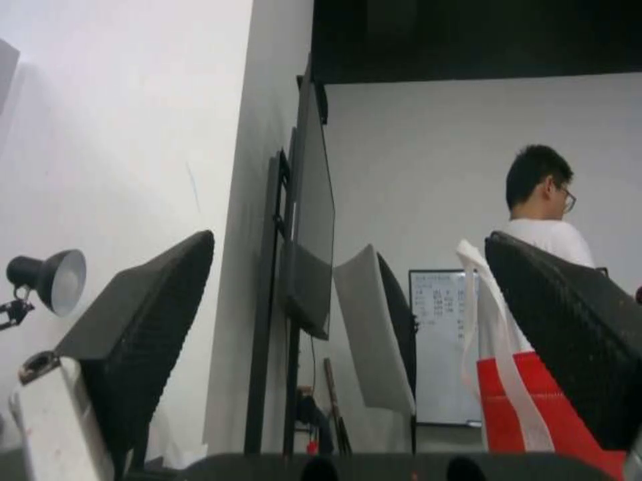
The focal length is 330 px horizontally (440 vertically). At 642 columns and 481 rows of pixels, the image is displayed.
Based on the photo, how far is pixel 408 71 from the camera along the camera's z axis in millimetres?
3582

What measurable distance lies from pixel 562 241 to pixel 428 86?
288.4cm

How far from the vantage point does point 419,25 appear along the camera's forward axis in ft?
11.403

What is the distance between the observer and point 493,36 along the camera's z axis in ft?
11.357

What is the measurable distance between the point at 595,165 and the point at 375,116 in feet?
7.234

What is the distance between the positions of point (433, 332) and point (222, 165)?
2.058m

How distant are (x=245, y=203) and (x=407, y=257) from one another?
2.360 m

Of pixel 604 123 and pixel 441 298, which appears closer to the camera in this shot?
pixel 441 298

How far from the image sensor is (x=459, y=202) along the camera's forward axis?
323.7cm

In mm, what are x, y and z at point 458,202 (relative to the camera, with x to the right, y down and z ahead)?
(1347, -286, 3239)

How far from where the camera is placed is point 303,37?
2045 millimetres

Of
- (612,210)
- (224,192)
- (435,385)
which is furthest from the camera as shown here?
(612,210)

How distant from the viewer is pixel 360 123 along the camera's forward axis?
355.9 centimetres

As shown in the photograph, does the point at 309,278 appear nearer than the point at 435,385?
Yes

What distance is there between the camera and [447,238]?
3170mm

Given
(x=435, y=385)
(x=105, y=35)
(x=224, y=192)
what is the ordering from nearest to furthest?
(x=224, y=192)
(x=105, y=35)
(x=435, y=385)

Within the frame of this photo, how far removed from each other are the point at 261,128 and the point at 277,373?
732 mm

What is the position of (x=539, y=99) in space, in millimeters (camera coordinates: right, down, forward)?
(2284, -1124, 3400)

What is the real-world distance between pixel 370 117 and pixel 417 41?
0.806 m

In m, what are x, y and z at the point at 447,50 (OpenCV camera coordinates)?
(1.346, -1.567, 3.521)

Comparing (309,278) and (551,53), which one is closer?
(309,278)

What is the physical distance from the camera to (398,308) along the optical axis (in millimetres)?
1787

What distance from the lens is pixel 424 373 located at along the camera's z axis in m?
2.498
